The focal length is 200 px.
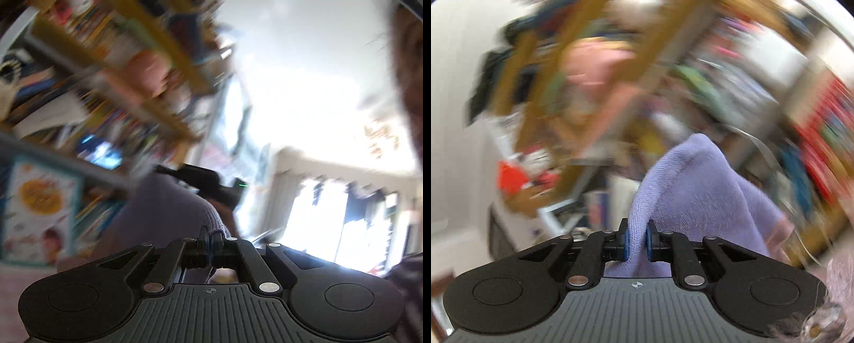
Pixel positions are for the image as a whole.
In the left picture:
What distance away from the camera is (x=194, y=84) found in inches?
35.00

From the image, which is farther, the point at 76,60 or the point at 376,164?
the point at 376,164

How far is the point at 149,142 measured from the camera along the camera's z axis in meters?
0.68

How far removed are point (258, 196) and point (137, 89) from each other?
2496mm

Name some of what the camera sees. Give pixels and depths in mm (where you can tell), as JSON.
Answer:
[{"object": "lavender knitted garment", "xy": [163, 211]}, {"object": "crowded wooden bookshelf", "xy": [111, 87], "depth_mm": 508}, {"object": "large picture book", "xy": [40, 208]}]

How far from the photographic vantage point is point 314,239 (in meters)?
2.59

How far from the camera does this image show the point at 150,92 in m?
0.62

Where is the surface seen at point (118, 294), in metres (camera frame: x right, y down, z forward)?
(-0.031, 0.037, 0.052)

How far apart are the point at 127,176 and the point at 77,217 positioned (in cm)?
21.7

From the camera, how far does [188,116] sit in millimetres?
854

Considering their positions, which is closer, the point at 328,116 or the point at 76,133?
the point at 76,133

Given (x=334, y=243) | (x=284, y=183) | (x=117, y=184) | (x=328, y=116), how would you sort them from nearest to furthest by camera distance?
(x=117, y=184) < (x=328, y=116) < (x=334, y=243) < (x=284, y=183)

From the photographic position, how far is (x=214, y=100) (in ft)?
3.46

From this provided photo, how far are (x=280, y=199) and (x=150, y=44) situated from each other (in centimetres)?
297.6

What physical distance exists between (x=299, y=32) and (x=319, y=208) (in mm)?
2436

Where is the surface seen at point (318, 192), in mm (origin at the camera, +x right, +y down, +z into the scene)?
(1647, 164, 2772)

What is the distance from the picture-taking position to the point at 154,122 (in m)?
0.76

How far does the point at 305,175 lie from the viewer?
2.94 meters
